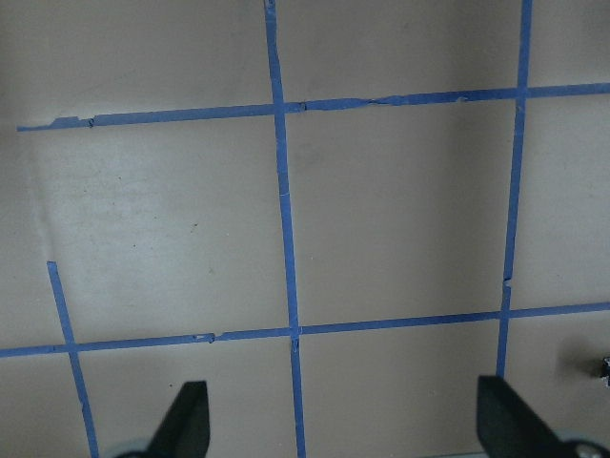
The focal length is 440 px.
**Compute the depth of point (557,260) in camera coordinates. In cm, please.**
48.5 cm.

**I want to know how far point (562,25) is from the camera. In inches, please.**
16.5 in.

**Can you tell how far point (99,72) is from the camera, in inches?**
16.2 in.

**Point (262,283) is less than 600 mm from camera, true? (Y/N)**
Y.

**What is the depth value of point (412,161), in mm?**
448 mm.

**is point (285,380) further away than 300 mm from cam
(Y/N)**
Y.

